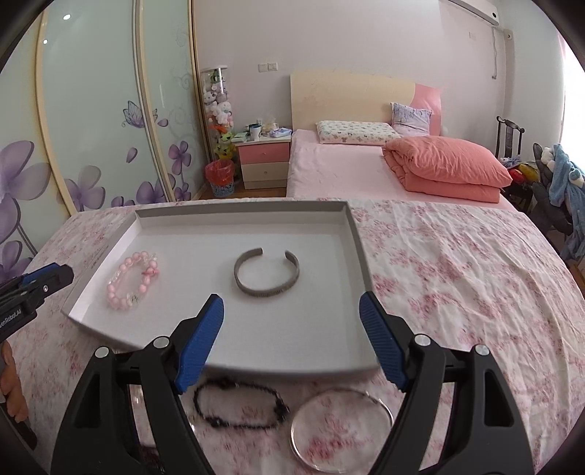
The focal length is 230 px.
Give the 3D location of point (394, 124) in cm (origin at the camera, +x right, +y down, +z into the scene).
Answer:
(92.5, -102.1, 170.0)

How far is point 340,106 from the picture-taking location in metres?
1.737

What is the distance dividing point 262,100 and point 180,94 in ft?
2.487

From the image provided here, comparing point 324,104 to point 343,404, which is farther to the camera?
point 324,104

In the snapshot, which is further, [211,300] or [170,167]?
[170,167]

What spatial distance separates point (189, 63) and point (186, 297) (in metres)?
2.206

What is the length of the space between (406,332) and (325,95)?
208.5 centimetres

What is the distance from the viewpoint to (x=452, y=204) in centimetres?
33.1

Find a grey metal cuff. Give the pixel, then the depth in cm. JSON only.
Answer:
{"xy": [267, 272], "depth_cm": 23.2}

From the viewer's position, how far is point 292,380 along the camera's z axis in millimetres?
133

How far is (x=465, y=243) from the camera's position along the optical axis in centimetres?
25.1

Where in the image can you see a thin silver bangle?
(342, 428)

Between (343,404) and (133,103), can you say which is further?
(133,103)

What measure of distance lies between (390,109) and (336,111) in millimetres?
523

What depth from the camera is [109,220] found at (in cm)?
35.3

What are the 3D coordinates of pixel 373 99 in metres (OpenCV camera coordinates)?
(0.739, -1.245, 1.668)

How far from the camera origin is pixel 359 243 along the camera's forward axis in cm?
21.9

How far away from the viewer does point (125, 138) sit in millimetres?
963

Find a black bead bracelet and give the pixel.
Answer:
(240, 406)

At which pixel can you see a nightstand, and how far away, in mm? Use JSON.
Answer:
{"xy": [261, 159], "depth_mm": 1823}

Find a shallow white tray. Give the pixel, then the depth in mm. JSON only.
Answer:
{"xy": [358, 234], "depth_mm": 223}

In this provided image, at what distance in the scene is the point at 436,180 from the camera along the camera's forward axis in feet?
2.945

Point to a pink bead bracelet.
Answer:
(130,280)
